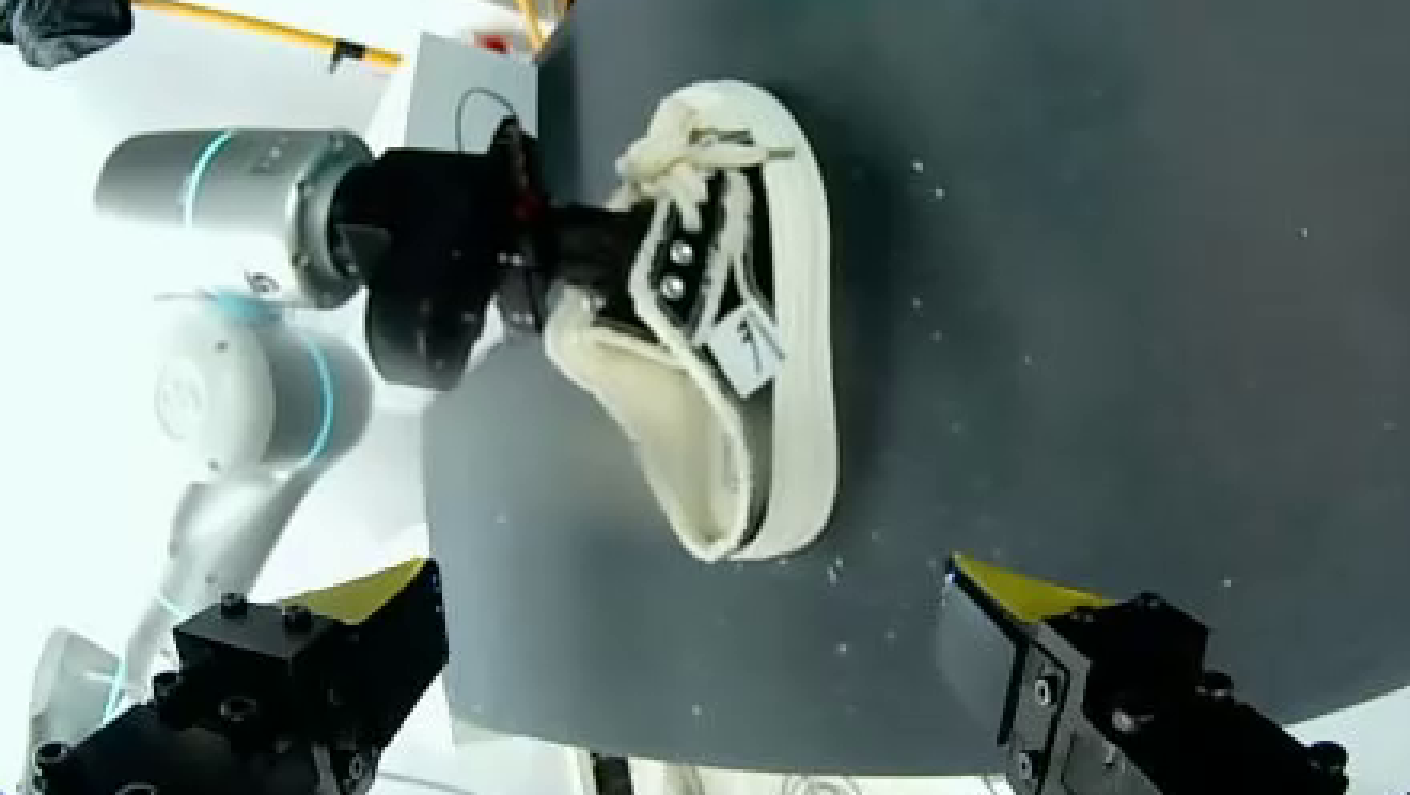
Q: How far away does the sneaker @ [709, 360] sit from the point where this was shot (centimeters)? A rough figure will do. Leave out the unit.
A: 30
Q: I'm curious how long the sneaker @ [709, 360] is. Report lengths in centimeters. A rough figure will do. Leave out the unit.
A: 24
